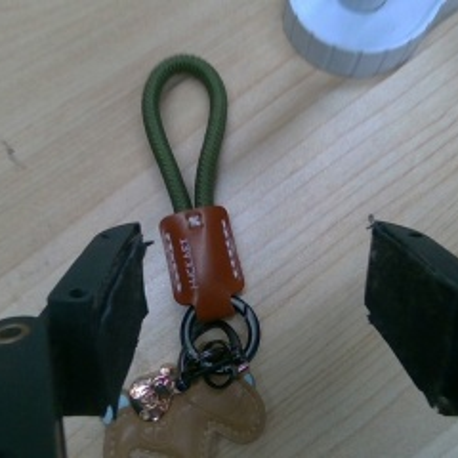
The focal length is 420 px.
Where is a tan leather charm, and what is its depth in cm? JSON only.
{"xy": [207, 279], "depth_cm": 14.3}
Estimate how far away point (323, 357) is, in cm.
14.6
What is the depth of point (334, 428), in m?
0.141
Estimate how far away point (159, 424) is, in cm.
14.0
